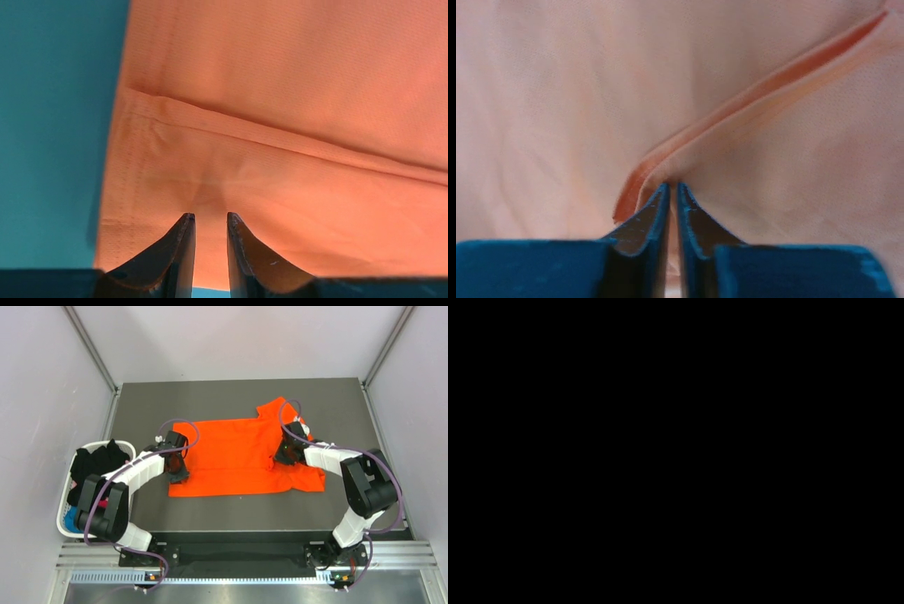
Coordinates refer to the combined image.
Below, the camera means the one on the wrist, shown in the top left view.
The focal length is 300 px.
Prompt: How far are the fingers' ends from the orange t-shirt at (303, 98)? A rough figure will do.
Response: 7 centimeters

